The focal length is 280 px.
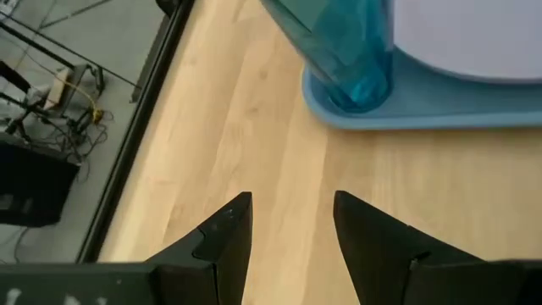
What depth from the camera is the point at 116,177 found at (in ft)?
1.301

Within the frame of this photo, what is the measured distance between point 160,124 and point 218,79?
11.5cm

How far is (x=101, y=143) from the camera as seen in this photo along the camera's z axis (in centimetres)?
203.3

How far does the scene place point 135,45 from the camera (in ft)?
7.936

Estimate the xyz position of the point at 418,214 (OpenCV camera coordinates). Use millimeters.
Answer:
(116, 48, 217)

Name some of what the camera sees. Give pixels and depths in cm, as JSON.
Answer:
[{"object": "cup", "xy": [340, 51], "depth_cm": 18.8}]

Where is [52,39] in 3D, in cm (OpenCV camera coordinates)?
(-274.5, -143.5, 336.7)

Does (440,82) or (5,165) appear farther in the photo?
(5,165)

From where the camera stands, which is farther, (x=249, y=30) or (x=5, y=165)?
(x=5, y=165)

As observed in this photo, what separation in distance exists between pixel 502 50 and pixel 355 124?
12.9 cm

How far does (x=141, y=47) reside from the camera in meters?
2.356

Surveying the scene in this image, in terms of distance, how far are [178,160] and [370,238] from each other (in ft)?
1.110

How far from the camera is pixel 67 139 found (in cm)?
213.9

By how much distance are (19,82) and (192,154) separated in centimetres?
313.1

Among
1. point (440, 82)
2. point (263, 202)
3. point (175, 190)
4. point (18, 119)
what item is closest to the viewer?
point (440, 82)

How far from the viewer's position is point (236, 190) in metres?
0.310

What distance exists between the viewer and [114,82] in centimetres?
229.7

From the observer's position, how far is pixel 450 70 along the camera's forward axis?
20.8cm
